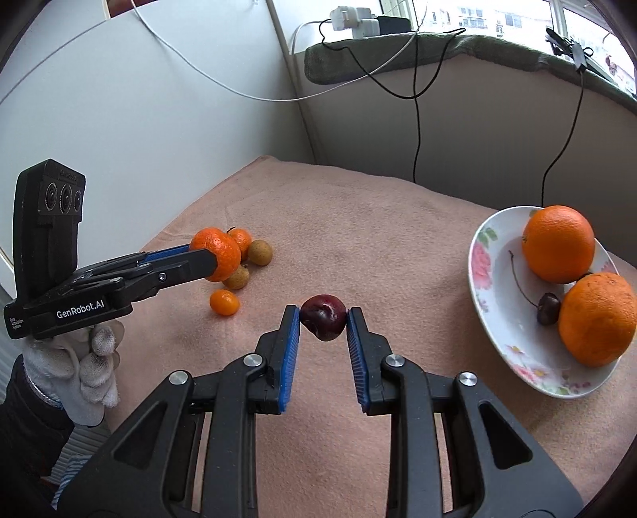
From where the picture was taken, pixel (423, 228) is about 23.0 cm away.
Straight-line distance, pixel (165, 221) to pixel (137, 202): 6.2 cm.
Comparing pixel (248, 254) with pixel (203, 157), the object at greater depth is pixel (203, 157).
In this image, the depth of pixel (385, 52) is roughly 28.0 cm.
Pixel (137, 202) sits 29.2 cm from the camera.
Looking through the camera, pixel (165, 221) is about 34.3 cm away.
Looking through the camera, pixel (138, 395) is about 16.0 cm away.
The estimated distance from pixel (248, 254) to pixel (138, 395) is 19.5 cm.
